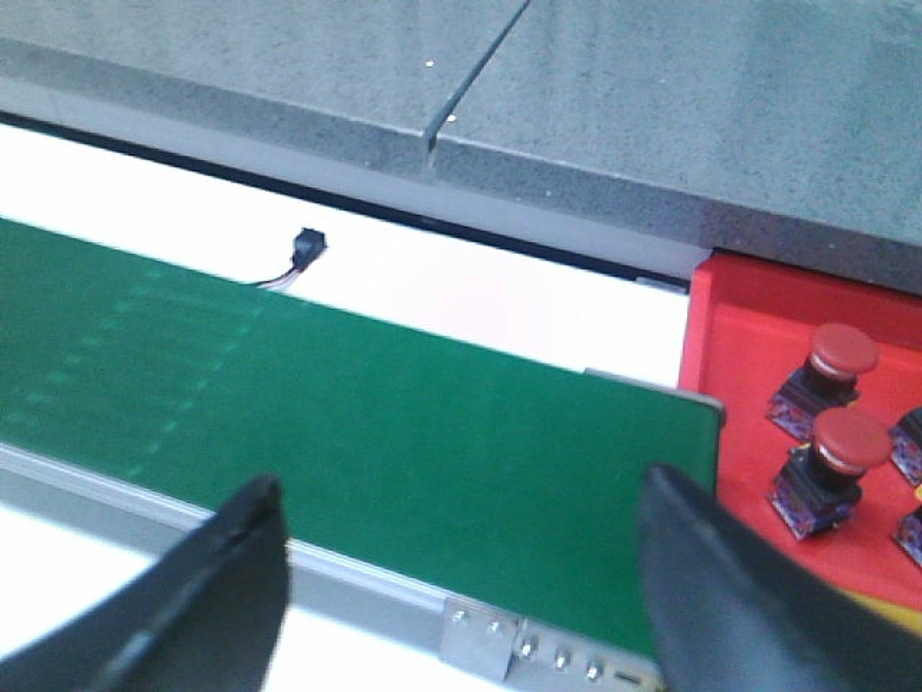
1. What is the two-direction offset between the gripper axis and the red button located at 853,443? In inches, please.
7.8 in to the right and 4.4 in down
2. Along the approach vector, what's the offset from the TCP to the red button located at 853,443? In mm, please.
224 mm
